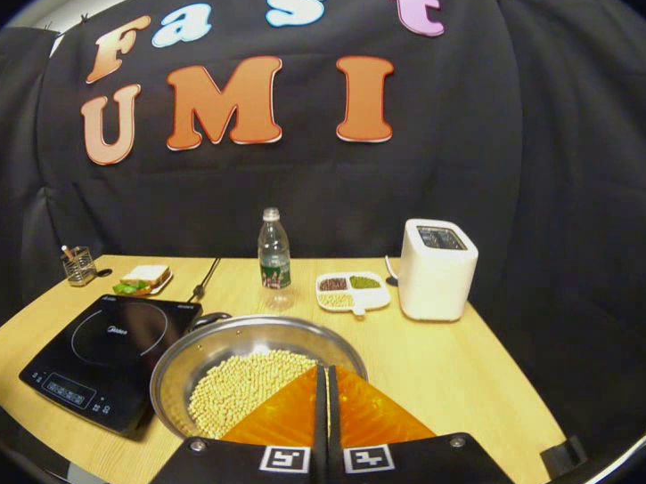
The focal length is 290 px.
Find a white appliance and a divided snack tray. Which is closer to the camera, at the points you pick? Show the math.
White appliance: at (438, 249), depth ≈ 46.8 cm
Divided snack tray: at (339, 296), depth ≈ 58.2 cm
Comparison: 46.8 < 58.2
Closer: white appliance
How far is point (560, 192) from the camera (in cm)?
59.3
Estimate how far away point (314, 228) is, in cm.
86.5
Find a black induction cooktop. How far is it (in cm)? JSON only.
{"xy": [110, 372], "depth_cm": 28.1}
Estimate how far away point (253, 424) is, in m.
0.08
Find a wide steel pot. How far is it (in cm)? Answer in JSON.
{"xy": [252, 334], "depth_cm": 39.4}
